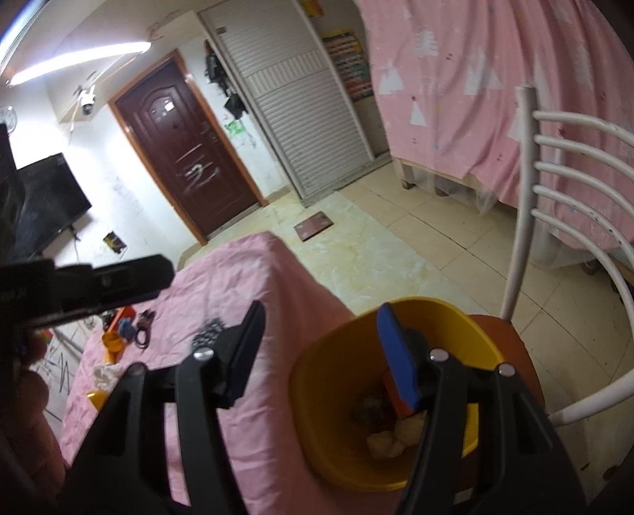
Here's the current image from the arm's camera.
Input: How far is the spot at column 216, row 153 from me, looking through this camera?
Output: roughly 2266 mm
Input: How far are the spot at column 376, row 60 and the spot at column 517, row 182 from each other?
Output: roughly 1094 mm
Input: Which has the larger depth value, the spot at column 284, row 214 or the spot at column 229, row 387?
Output: the spot at column 284, row 214
Input: Estimate the depth separation of the spot at column 361, row 247 relative to the spot at column 472, row 229.
Output: roughly 295 mm
